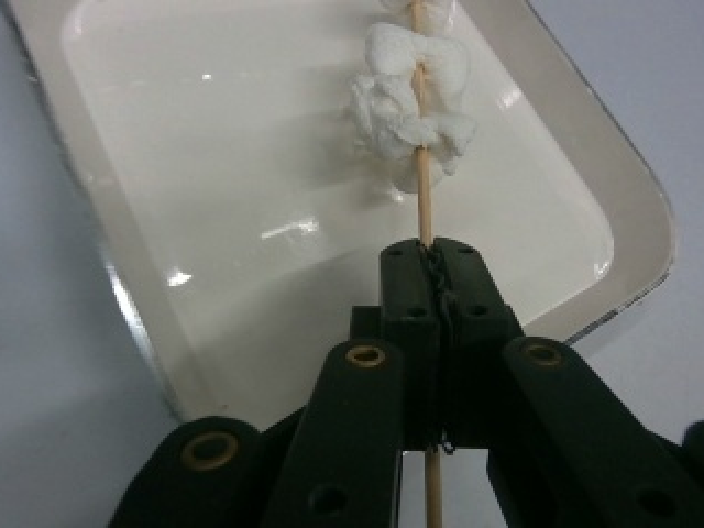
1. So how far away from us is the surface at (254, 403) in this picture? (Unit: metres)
0.105 metres.
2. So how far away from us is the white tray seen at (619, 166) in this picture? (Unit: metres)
0.149 metres.
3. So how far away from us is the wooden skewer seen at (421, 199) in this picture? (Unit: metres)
0.102 metres.
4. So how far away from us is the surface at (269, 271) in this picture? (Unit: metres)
0.118 metres.
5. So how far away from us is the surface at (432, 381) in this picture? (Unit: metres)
0.076 metres.
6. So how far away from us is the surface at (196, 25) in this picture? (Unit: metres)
0.142 metres.
